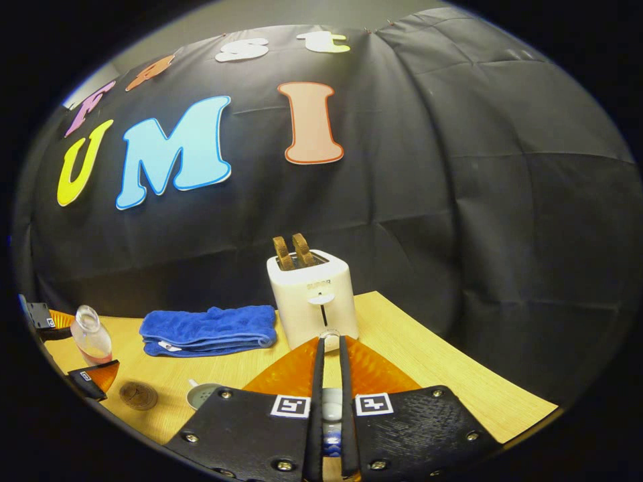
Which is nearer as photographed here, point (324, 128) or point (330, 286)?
point (330, 286)

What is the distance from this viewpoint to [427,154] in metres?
0.463

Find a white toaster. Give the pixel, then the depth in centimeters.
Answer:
(311, 298), 29.2 centimeters

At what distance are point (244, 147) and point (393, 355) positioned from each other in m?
0.576

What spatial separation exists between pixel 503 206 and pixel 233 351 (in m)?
0.629

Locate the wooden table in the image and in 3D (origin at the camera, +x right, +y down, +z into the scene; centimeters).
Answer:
(435, 375), at (14.8, 19.9, 19.8)

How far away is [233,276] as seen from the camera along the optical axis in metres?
0.482

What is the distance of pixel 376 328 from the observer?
367 millimetres

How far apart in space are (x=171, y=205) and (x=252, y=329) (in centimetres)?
36.9

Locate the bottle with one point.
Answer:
(90, 335)

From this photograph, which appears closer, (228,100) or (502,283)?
(502,283)

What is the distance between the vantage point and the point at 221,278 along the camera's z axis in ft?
1.554

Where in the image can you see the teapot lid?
(331, 404)

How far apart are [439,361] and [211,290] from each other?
508mm

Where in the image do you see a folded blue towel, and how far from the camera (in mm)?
[207,329], 360 mm

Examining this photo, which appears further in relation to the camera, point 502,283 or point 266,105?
point 266,105

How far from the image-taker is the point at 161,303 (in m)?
0.434

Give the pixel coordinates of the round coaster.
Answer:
(138, 395)

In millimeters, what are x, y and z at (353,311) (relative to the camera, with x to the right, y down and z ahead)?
(50, 128, 323)

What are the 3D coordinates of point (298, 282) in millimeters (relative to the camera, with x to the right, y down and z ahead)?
(-32, 64, 289)

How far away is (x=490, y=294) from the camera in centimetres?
34.8

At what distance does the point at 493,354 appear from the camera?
0.312 meters

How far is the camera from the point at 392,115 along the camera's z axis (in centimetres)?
50.5
